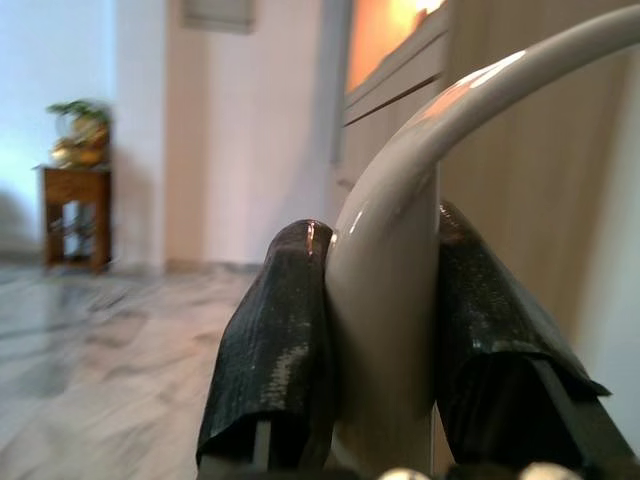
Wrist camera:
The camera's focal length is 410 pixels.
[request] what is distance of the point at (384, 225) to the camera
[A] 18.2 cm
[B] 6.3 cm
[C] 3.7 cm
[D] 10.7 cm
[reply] [B] 6.3 cm
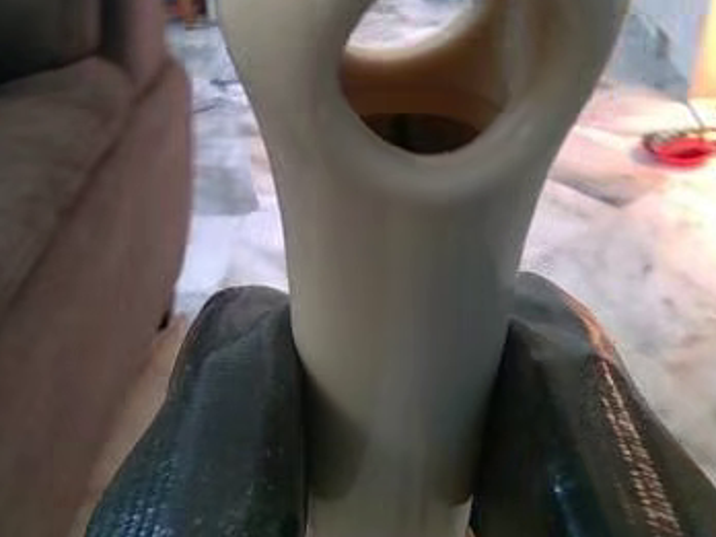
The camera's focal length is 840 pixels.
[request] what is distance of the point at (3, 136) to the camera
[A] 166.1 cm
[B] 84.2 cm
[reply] [B] 84.2 cm
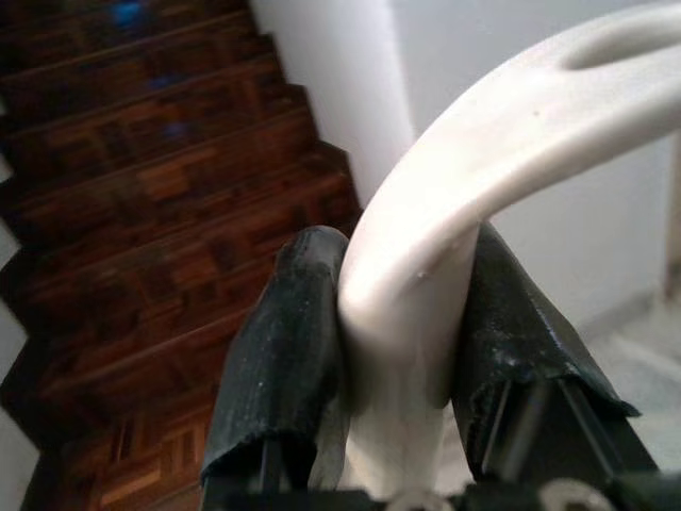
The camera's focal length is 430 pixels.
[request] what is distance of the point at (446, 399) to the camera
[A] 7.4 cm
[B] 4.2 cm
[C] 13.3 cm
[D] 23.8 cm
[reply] [A] 7.4 cm
